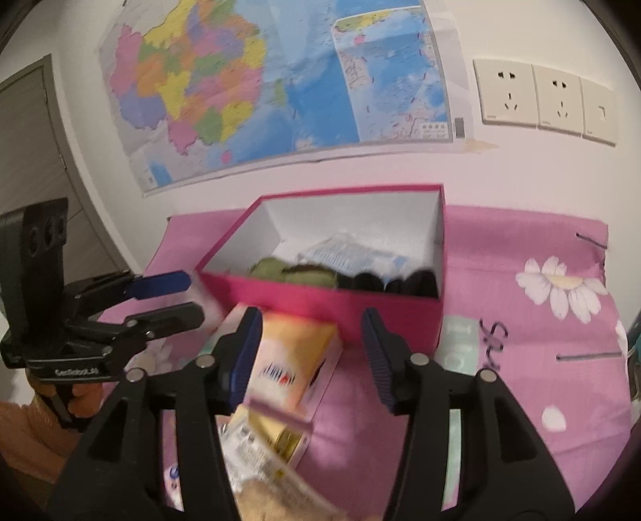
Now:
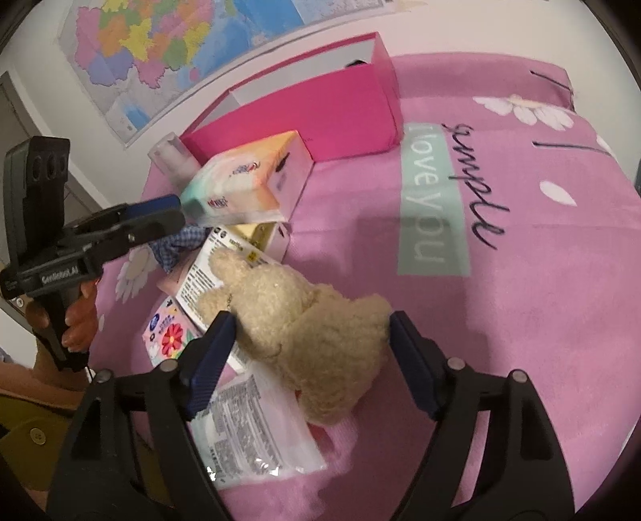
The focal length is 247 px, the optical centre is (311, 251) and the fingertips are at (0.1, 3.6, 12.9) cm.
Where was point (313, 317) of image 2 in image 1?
out of view
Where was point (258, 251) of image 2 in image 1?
[284, 466]
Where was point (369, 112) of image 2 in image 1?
[418, 333]
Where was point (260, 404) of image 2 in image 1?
out of view
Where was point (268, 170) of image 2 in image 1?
[303, 388]
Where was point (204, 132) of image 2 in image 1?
[232, 282]
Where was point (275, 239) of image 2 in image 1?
[299, 449]
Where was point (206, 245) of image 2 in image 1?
[231, 439]
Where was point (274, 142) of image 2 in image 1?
[312, 345]
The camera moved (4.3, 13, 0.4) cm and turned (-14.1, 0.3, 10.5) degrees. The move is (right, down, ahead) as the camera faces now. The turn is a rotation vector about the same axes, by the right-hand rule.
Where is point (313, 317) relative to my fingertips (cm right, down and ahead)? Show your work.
Same point in image 1: out of view, so can't triangulate
Depth by eye: about 10.2 cm
Right of the camera = (x - centre x) * depth / focal length = (313 - 311) * 10.2 / 247 = 0.1 cm
Down from the camera = (y - centre y) * depth / focal length = (317 - 251) * 10.2 / 247 = 2.7 cm
Offset = (right, down, depth) - fingertips = (0.1, 2.7, 10.2) - (0.1, 3.6, 12.9) = (0.0, -0.9, -2.7) cm
Between the fingers? maybe
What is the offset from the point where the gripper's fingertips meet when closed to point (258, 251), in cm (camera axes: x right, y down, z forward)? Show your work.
Same point in image 1: (284, 466)
Lens distortion: too large to triangulate
Depth by eye: about 16.3 cm
Right of the camera = (x - centre x) * depth / focal length = (258 - 311) * 16.3 / 247 = -3.5 cm
Down from the camera = (y - centre y) * depth / focal length = (251 - 251) * 16.3 / 247 = 0.0 cm
Offset = (right, down, depth) - fingertips = (-3.5, 0.0, 16.3) - (0.1, 3.6, 12.9) = (-3.6, -3.6, 3.4) cm
Between the fingers? no
